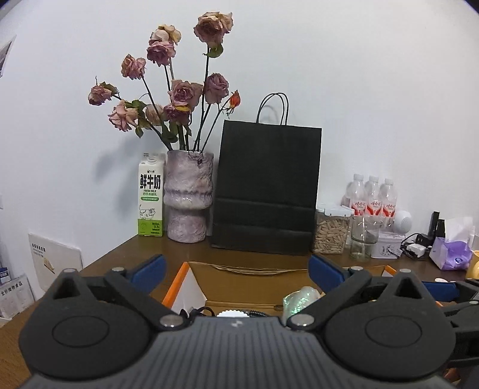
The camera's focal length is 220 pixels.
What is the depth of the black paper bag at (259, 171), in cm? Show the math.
Actual span ≈ 25.4 cm
Opposite edges: (218, 167), (318, 177)
Span in pixels = √((318 − 218)² + (177 − 167)²) = 100 px
Depth = focal length × actual span ÷ span in pixels = 220 × 25.4 ÷ 100 = 55.9 cm
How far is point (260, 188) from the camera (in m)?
0.562
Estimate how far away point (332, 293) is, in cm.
7.5
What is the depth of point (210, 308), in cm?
28.3
